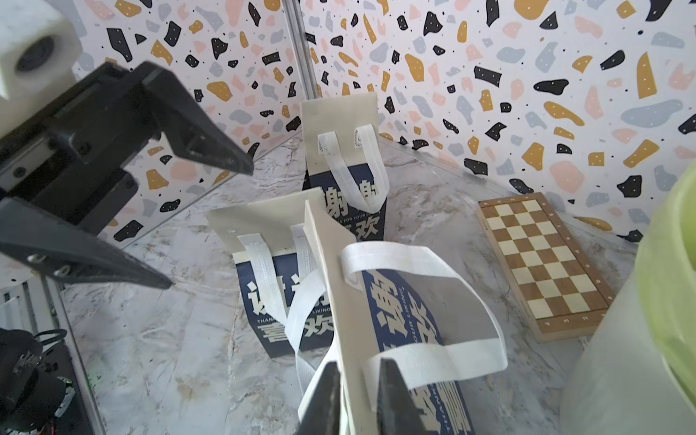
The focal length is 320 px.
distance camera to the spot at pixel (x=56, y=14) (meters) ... 0.13
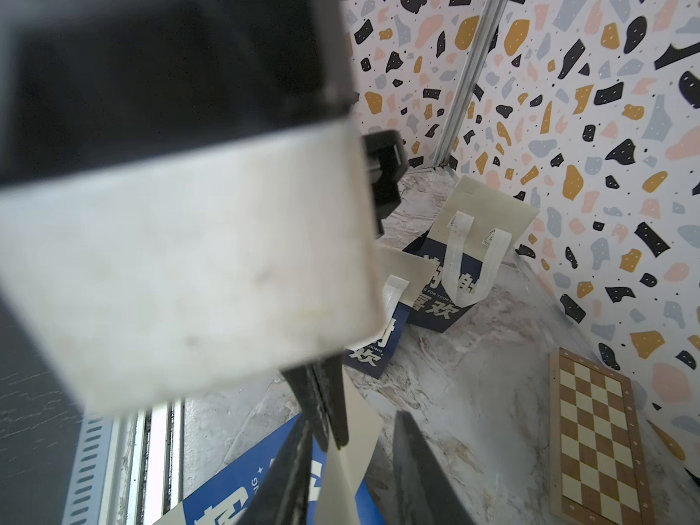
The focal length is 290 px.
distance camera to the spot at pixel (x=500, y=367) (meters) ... 0.53
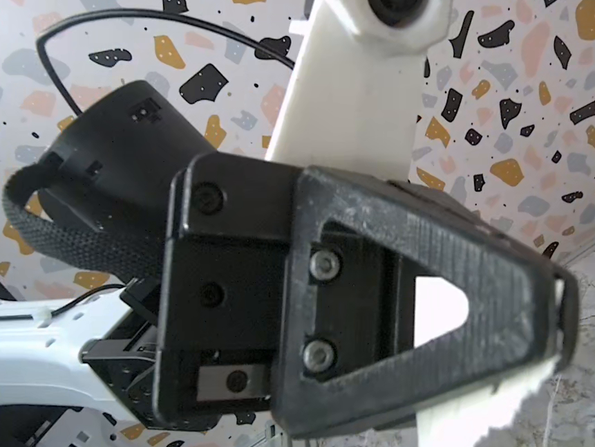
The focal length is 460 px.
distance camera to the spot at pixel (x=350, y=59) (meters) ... 0.14
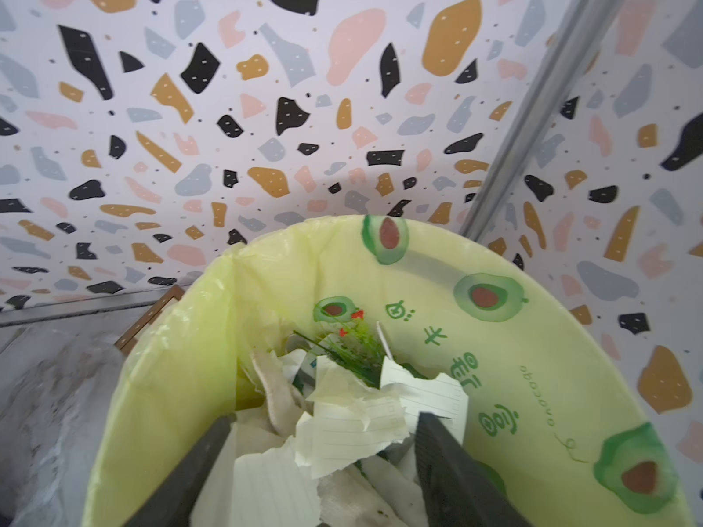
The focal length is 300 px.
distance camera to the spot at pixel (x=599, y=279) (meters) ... 0.36
